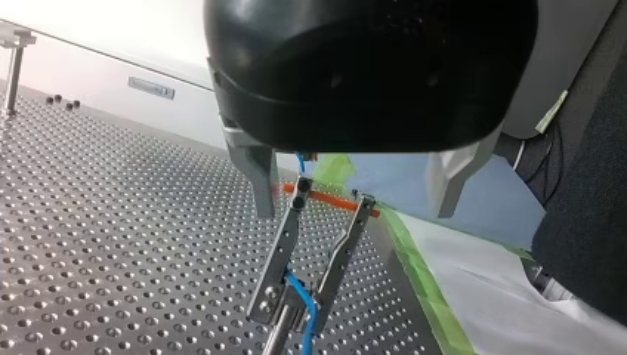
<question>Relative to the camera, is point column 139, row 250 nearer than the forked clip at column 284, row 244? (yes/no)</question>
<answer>no</answer>
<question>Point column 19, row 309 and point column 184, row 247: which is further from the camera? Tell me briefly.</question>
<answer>Looks like point column 184, row 247.</answer>
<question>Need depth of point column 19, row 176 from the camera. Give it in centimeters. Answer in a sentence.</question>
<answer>I'd estimate 44.8 cm.</answer>
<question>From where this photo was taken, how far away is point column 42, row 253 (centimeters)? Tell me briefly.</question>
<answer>Roughly 34.7 cm.</answer>
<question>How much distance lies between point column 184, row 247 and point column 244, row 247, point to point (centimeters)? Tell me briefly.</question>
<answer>Looks like 6.5 cm.</answer>
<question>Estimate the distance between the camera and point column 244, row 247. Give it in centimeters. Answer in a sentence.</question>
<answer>It's roughly 47.3 cm from the lens.</answer>
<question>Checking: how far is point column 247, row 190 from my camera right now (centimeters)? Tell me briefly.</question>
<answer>64.7 cm from the camera.</answer>
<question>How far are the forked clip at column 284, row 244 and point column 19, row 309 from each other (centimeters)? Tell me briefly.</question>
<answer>Looks like 21.8 cm.</answer>
